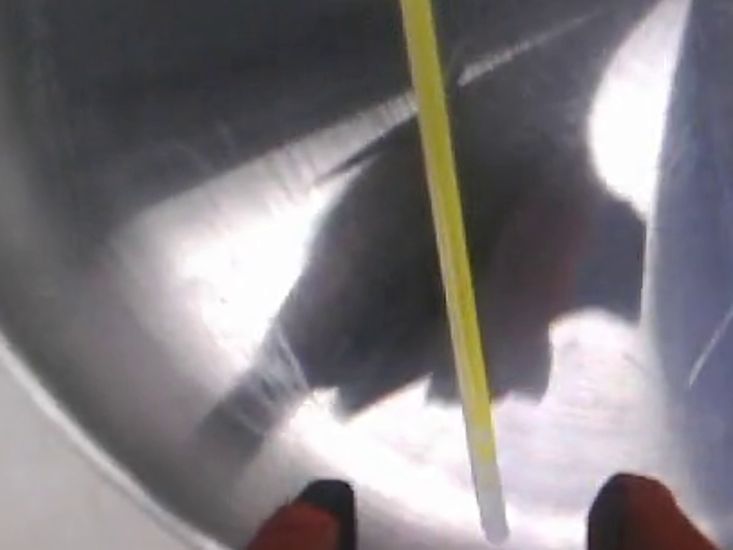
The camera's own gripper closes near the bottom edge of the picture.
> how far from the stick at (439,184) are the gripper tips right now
2.6 inches
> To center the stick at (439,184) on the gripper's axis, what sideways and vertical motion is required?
0.3 inches to the left, then 1.5 inches up
